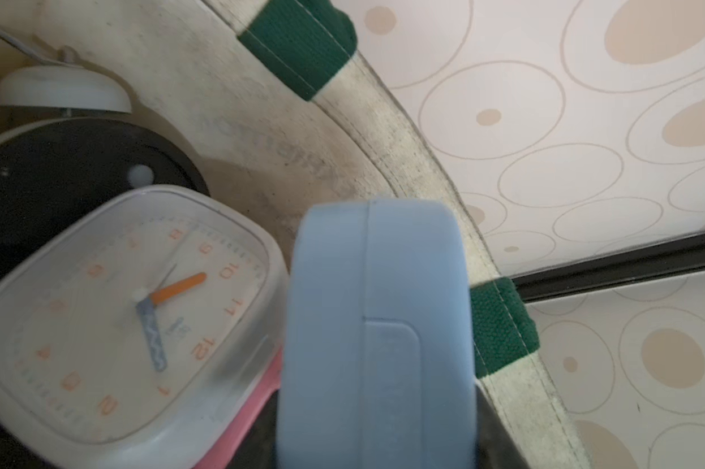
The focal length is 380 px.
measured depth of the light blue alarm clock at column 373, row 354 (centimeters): 7.6
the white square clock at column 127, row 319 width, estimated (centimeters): 9.4
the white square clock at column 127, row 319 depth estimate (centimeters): 13.4
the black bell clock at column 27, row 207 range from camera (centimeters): 14.3
